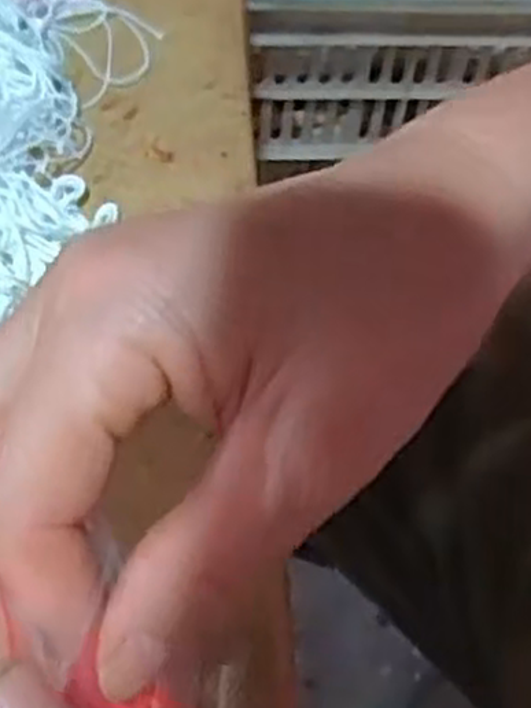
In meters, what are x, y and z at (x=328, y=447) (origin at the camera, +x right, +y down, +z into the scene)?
(0.011, 0.017, 0.187)

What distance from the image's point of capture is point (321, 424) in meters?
0.185

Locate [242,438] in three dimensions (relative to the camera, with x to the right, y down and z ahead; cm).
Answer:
(-0.4, 1.5, 18.6)

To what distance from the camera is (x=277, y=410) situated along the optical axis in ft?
0.606

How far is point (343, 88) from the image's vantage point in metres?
0.593

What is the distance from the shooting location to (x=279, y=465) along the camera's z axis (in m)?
0.186

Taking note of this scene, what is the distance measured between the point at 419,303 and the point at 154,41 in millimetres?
231

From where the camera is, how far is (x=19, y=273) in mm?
322

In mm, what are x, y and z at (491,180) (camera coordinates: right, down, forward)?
(46, -35, 207)

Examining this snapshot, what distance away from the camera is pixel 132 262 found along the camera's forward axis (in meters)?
0.178

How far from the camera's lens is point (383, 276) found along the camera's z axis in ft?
0.614

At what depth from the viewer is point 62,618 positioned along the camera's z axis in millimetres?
189

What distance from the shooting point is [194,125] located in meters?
0.360
